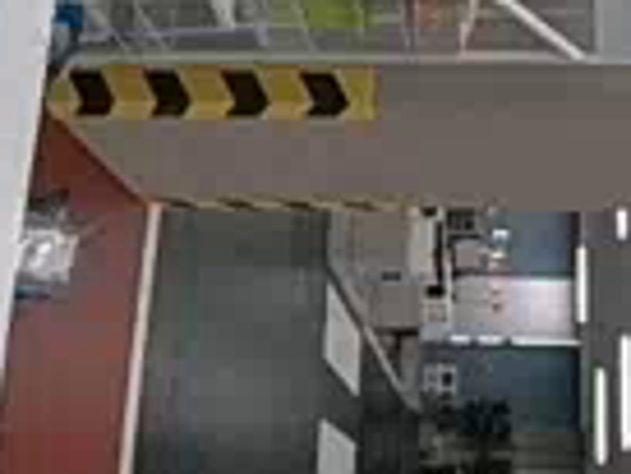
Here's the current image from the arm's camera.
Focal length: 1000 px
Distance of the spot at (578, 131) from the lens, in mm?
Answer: The spot at (578, 131) sits about 2408 mm away.
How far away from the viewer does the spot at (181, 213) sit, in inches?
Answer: About 145.3 in from the camera.
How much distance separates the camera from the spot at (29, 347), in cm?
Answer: It's about 252.4 cm away.
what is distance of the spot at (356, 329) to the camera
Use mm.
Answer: Close to 8581 mm.
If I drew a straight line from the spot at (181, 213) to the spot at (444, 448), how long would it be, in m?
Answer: About 9.131 m apart.
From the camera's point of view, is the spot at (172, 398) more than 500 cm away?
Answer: No.
